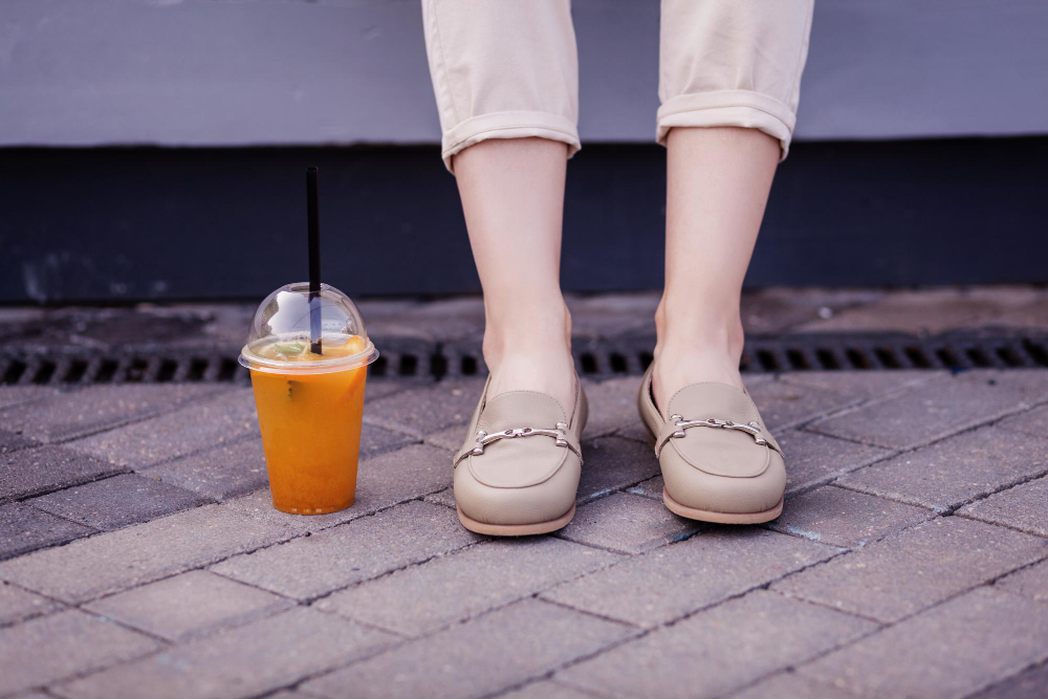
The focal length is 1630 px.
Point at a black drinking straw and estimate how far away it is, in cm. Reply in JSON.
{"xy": [314, 260], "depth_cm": 113.6}
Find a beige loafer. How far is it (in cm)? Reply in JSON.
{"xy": [521, 464], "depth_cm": 113.5}
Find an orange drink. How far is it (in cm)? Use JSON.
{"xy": [310, 405], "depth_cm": 113.6}
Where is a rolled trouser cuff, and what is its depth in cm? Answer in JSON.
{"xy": [509, 131], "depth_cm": 120.1}
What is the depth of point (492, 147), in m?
1.211
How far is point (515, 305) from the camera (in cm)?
122.8
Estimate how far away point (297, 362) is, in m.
1.126
